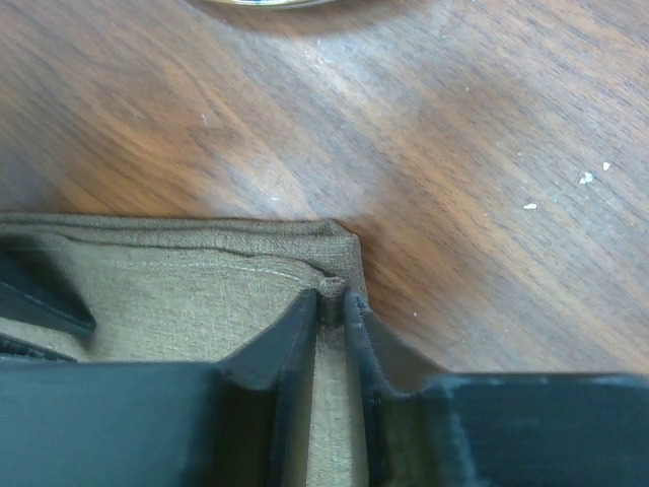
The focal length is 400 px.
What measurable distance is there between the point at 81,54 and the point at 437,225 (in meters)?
0.171

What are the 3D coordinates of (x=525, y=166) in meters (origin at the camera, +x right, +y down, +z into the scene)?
(0.068, -0.029, 0.140)

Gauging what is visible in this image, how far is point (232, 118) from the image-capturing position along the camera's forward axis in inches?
6.46

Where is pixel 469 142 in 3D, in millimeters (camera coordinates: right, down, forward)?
(49, -39, 143)

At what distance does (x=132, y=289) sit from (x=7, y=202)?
88 millimetres

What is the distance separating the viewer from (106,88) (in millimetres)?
176

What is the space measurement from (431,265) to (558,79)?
0.077 metres

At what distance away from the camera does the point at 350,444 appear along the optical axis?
0.187 metres

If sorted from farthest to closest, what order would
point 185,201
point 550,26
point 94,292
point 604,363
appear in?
point 94,292 → point 185,201 → point 604,363 → point 550,26

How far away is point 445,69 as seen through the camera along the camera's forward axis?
13.9 cm

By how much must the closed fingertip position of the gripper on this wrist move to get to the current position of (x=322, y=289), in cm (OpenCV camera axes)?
(-0.3, -0.2, 1.5)

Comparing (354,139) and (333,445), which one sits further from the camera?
(333,445)

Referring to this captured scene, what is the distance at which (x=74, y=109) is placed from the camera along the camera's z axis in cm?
18.3

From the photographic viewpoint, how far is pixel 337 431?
186mm

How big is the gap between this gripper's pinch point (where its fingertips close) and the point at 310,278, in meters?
0.020

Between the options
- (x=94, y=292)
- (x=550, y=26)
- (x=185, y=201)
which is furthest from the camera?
(x=94, y=292)

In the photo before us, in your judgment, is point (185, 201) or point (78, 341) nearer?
point (185, 201)

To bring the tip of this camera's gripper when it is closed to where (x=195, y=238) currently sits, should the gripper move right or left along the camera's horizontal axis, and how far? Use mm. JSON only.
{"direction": "left", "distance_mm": 60}

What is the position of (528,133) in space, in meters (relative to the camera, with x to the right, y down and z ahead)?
(0.068, -0.040, 0.137)

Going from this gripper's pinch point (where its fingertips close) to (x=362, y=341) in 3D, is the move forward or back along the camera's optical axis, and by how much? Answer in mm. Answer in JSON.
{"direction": "back", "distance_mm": 49}

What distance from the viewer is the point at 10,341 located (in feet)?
0.569

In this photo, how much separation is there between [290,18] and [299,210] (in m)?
0.073

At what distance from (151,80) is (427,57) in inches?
4.52

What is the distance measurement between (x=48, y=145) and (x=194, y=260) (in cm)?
9.5

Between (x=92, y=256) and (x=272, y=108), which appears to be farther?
(x=92, y=256)

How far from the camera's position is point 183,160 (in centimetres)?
17.6

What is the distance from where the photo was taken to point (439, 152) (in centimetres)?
14.7
